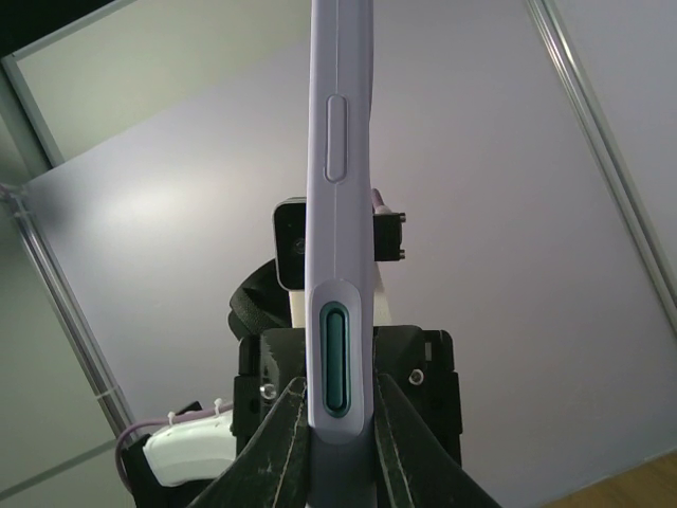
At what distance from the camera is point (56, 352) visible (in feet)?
2.619

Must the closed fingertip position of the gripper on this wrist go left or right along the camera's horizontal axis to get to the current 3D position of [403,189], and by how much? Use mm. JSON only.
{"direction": "right", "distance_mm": 114}

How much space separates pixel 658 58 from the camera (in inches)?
23.15

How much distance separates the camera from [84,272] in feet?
2.558

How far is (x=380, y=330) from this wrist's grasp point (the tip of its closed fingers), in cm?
7.4

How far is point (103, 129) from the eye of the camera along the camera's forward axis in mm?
805

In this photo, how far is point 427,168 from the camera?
0.747 m

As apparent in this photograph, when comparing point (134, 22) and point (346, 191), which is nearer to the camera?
point (346, 191)

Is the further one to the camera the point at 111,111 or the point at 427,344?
the point at 111,111

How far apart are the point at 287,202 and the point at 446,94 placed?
25.30 inches

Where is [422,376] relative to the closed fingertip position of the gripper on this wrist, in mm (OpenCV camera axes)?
(34, 18, 79)

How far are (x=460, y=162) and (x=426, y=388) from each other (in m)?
0.632

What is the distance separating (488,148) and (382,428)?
2.474 feet

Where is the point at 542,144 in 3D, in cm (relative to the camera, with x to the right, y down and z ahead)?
(36.2, -19.9, 73.7)

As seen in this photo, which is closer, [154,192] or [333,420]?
[333,420]

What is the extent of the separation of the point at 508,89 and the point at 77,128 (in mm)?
822

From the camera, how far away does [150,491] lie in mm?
416

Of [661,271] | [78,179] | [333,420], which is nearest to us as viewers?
[333,420]

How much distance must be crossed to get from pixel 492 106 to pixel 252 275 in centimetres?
63.7

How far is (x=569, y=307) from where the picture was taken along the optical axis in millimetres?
750

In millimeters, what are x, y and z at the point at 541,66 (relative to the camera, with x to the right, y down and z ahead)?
(359, -338, 732)

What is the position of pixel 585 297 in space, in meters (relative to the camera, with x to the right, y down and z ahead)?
(0.446, 0.077, 0.747)

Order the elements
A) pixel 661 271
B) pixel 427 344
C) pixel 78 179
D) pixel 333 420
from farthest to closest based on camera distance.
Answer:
pixel 78 179 > pixel 661 271 > pixel 427 344 > pixel 333 420

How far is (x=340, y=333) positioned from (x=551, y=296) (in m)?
0.784

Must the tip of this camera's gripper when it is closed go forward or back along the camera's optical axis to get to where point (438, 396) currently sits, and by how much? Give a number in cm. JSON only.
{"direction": "forward", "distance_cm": 9.0}

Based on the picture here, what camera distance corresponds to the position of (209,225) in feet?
2.506

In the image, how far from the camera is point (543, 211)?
0.742 meters
